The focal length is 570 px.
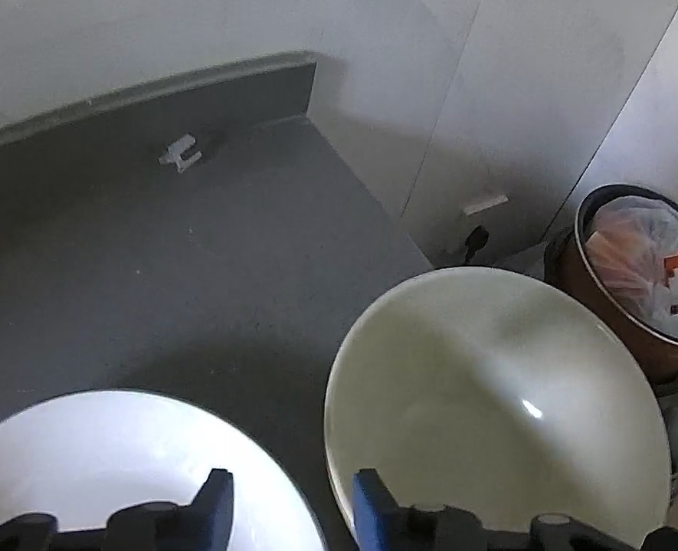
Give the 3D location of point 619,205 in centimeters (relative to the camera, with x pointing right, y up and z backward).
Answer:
(33.6, 9.1, -61.8)

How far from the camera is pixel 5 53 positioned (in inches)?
10.16

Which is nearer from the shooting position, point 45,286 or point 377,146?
point 45,286

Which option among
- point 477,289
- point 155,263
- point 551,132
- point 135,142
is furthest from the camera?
point 551,132

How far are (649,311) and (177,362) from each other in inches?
19.47

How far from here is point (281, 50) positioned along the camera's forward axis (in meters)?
0.37

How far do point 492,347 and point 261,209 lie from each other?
167mm

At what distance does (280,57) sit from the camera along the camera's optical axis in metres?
0.37

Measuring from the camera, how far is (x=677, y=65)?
64.1cm

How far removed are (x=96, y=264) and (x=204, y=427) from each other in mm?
134

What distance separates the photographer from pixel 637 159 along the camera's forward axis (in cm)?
75.5

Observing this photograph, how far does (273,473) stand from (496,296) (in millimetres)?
126

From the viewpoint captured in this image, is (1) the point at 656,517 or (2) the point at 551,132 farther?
(2) the point at 551,132

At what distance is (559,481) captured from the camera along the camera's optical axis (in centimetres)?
25.5

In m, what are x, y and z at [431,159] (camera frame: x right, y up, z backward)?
(0.099, 0.125, -0.589)

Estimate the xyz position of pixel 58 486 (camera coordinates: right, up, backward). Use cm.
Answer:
(-12.3, -9.0, -21.3)

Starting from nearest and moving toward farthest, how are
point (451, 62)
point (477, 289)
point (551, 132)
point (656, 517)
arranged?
point (656, 517) → point (477, 289) → point (451, 62) → point (551, 132)

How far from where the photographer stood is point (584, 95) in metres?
0.65

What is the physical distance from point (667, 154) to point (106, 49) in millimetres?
734

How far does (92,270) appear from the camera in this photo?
30.0 centimetres

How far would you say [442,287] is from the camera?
0.24 meters

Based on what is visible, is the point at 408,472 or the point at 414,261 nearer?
the point at 408,472

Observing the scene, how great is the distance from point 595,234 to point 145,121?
1.621 feet
